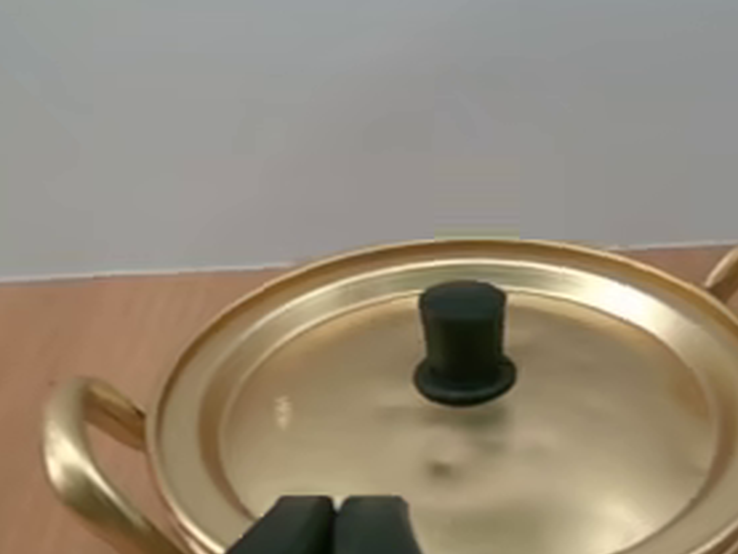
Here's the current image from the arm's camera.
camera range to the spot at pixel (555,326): 30.4 cm
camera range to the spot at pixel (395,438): 25.9 cm
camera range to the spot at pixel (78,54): 45.8 cm
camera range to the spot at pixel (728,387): 27.2 cm
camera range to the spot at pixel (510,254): 33.8 cm
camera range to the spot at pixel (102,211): 49.4 cm
